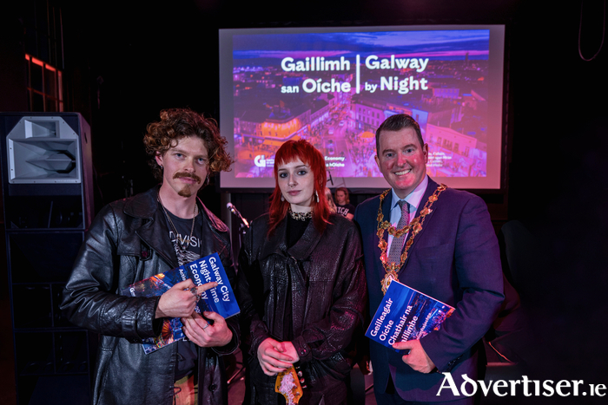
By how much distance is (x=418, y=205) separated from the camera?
1614 millimetres

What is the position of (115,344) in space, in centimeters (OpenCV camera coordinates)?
(-79, 60, 145)

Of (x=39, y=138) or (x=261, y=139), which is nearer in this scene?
(x=39, y=138)

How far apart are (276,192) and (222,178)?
352 cm

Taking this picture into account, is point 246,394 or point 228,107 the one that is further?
point 228,107

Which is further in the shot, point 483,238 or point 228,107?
point 228,107

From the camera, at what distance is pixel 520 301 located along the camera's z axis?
272 centimetres

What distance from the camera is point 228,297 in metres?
1.43

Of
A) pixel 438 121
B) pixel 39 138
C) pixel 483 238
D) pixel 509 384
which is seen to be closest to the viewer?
pixel 483 238

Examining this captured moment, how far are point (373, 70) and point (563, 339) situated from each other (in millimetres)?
3812

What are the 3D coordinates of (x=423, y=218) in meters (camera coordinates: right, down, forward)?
(0.53, 0.07, 1.55)

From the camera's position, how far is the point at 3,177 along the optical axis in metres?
2.39

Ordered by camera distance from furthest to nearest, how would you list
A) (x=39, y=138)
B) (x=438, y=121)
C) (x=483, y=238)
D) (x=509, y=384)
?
(x=438, y=121) > (x=509, y=384) > (x=39, y=138) > (x=483, y=238)

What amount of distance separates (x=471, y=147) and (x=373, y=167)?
1356 mm

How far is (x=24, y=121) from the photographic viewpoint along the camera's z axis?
2.39m

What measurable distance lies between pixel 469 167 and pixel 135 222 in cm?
456

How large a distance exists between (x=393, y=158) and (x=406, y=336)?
30.5 inches

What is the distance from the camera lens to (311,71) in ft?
16.0

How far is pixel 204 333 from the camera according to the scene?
1370 mm

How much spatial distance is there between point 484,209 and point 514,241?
179 cm

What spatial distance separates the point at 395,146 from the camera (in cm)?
160

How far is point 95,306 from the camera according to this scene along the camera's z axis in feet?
4.29

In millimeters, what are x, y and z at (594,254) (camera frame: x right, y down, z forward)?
(1688, 303, 2016)
